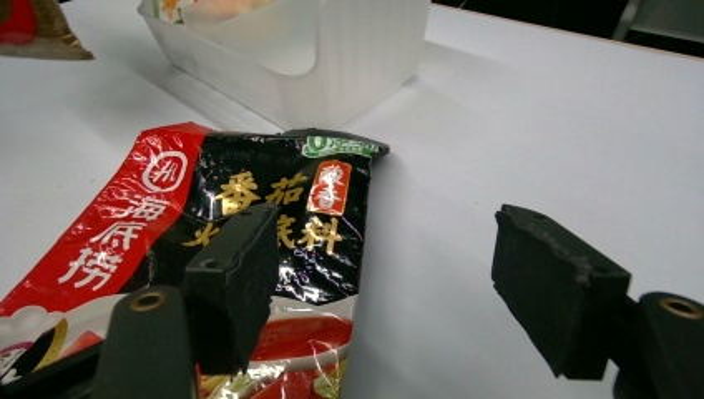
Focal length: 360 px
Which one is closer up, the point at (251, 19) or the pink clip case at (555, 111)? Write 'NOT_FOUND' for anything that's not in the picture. NOT_FOUND
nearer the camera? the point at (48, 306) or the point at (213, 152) In this photo, of the point at (48, 306) and the point at (213, 152), the one closer to the camera is the point at (48, 306).
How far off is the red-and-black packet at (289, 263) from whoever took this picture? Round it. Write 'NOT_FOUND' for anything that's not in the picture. The distance from the camera to the red-and-black packet at (289, 263) is 15 cm.
